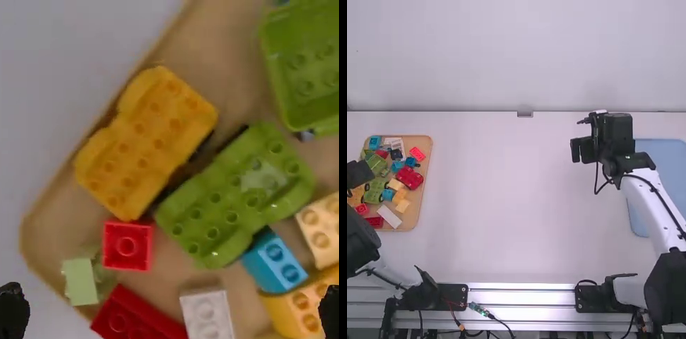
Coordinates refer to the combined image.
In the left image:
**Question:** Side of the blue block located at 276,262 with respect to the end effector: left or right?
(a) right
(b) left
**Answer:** (a) right

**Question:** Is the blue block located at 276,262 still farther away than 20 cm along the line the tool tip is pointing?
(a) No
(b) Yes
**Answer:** (a) No

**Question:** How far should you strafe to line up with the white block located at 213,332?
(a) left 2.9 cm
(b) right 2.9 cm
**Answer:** (b) right 2.9 cm

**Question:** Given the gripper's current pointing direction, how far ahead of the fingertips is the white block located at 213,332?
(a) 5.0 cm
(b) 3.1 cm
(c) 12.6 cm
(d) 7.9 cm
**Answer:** (d) 7.9 cm

